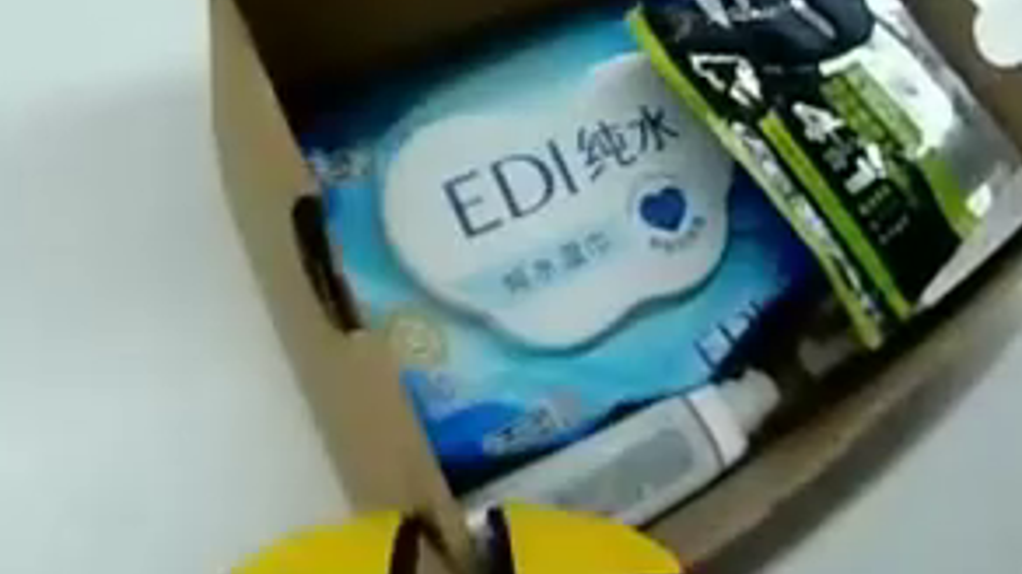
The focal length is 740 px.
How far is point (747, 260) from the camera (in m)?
0.212
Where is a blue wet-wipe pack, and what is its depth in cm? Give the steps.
Position in the image: (561, 257)
Edge pixels: (479, 58), (643, 402)
Size in pixels = √((643 − 479)² + (402 − 58)²) = 381 px
Real size ≈ 11.1 cm
Distance = focal length × real size ÷ size in pixels = 740 × 11.1 ÷ 381 = 21.6 cm
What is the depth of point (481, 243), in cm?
20.1
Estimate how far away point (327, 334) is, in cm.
14.3
